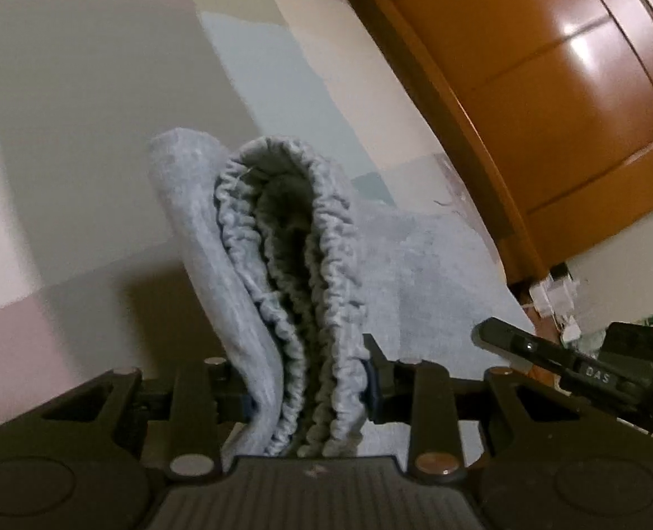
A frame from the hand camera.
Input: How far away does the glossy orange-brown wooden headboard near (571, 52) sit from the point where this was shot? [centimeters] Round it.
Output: Depth: 62 cm.
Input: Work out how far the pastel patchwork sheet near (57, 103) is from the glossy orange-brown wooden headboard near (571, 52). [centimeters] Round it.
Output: 82 cm or so.
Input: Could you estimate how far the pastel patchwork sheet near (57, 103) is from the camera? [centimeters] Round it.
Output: Maybe 22 cm.
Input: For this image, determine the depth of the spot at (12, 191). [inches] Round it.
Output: I'd say 7 in.
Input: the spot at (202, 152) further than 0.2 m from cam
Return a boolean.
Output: false
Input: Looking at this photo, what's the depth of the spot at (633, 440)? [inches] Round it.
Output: About 2 in from the camera.
